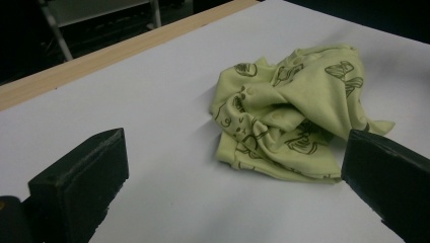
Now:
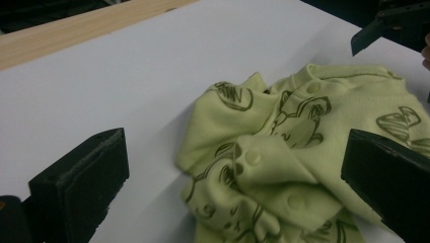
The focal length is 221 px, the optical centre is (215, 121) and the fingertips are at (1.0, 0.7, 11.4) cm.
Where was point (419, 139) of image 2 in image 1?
[352, 78]
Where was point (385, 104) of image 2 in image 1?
[333, 61]
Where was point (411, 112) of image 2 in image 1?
[347, 64]
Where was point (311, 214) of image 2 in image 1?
[285, 120]
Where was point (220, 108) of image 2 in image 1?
[236, 76]
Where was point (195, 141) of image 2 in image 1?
[220, 95]
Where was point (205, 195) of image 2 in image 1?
[225, 113]
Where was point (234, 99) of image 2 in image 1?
[245, 70]
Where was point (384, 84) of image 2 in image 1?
[338, 52]
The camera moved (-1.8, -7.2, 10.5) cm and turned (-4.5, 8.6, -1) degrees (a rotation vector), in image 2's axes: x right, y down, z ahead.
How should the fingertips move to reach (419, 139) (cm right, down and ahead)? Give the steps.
Match in image 1: (352, 78)
Lens distortion: small
With the camera's turn undone = (352, 78) rotated by (4.5, -8.6, 1) degrees = (312, 66)
Parallax in x = 312 - 419 = -107 px
Pixels from centre = 312 - 215 = 97 px
Depth = (focal length · move right - pixels from centre · move ahead) / parallax = (221 · (-1.8) - 97 · 10.5) / (-107) = (-397.8 - 1018.5) / (-107) = -1416.3 / (-107) = 13.2 cm
Right of the camera = (x - centre x) · depth / focal length = (419 - 215) · 13.2 / 221 = 12.2 cm
Down from the camera = (y - centre y) · depth / focal length = (139 - 121) · 13.2 / 221 = 1.1 cm
From the fingertips = (right, down, depth) - fingertips = (12.2, 1.1, 13.2) - (1.0, 0.7, 11.4) = (11.2, 0.4, 1.8) cm
Would the fingertips close on that exact spot? no
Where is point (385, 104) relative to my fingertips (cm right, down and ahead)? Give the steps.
Match in image 1: (333, 61)
Lens distortion: small
With the camera's turn undone = (333, 61) rotated by (4.5, -8.6, 1) degrees = (297, 48)
Parallax in x = 297 - 385 = -88 px
Pixels from centre = 297 - 215 = 82 px
Depth = (focal length · move right - pixels from centre · move ahead) / parallax = (221 · (-1.8) - 82 · 10.5) / (-88) = (-397.8 - 861) / (-88) = -1258.8 / (-88) = 14.3 cm
Right of the camera ≈ 11.2 cm
Down from the camera ≈ -1.1 cm
From the fingertips = (right, down, depth) - fingertips = (11.2, -1.1, 14.3) - (1.0, 0.7, 11.4) = (10.2, -1.8, 2.9) cm
Would the fingertips close on that exact spot? no
